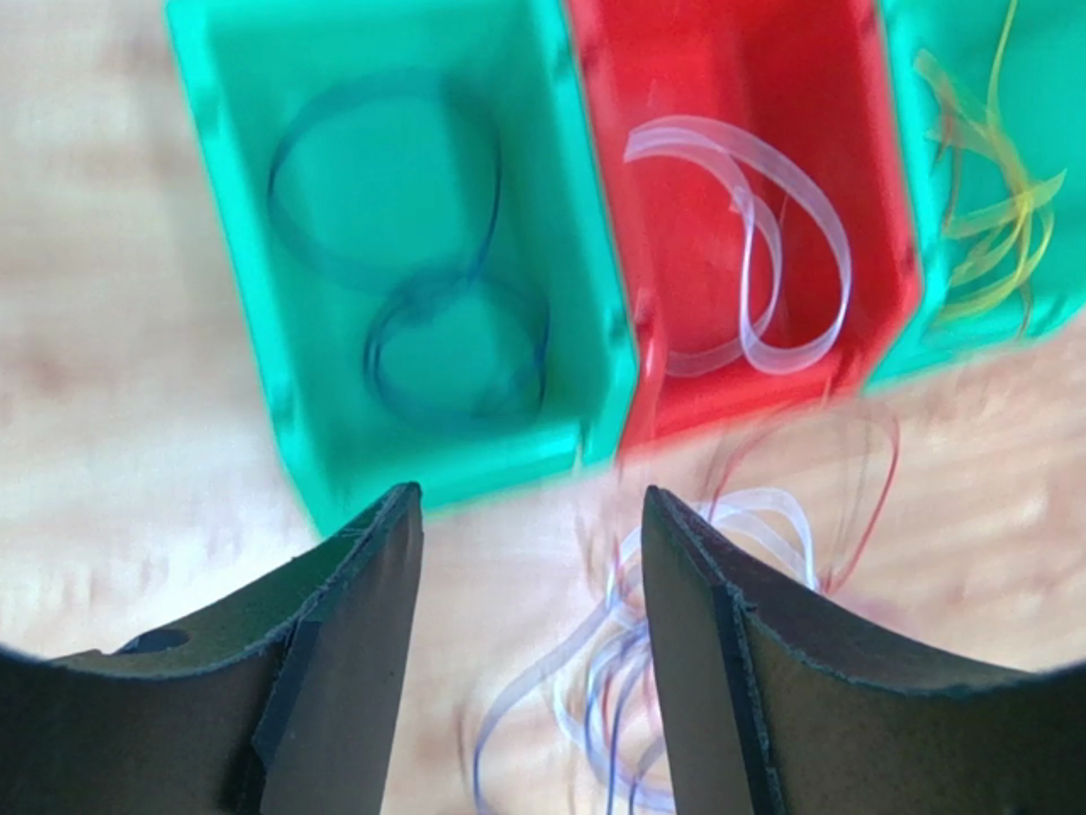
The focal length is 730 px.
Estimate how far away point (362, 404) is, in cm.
30.1
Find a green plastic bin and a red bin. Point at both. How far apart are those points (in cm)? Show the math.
Green plastic bin: at (386, 182), depth ~ 29.7 cm
Red bin: at (767, 67), depth ~ 31.8 cm
Offset across the image ~ 17.2 cm
Depth offset = 31.8 - 29.7 = 2.1 cm
Distance = sqrt(offset across the image**2 + depth offset**2) = sqrt(17.2**2 + 2.1**2) = 17.3 cm
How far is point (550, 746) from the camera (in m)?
0.338
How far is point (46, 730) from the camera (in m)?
0.040
